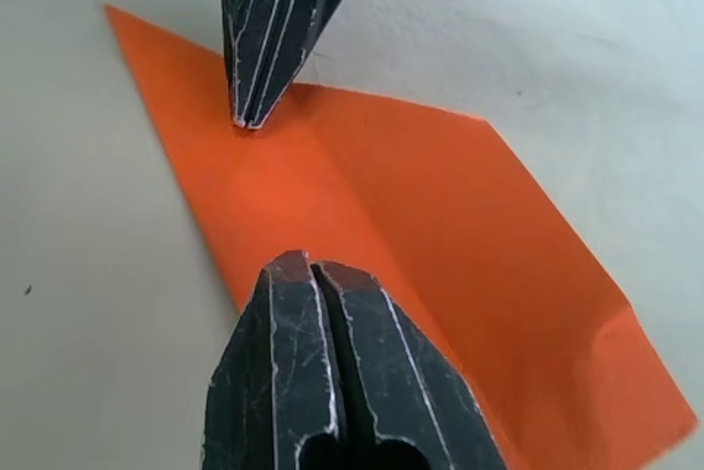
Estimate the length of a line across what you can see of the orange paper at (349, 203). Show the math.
Physical span ≈ 16.3 cm
Opposite edges: (117, 37), (678, 440)
Apparent span = √((678 − 117)² + (440 − 37)²) = 691 px
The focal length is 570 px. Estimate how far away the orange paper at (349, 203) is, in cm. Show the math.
Distance from the camera = focal length × physical span / apparent span = 570 × 16.3 / 691 = 13.4 cm
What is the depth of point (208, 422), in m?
0.064
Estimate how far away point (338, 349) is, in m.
0.069
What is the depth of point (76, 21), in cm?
14.3
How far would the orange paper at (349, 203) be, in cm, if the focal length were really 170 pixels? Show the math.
Distance from the camera = focal length × physical span / apparent span = 170 × 16.3 / 691 = 4.0 cm
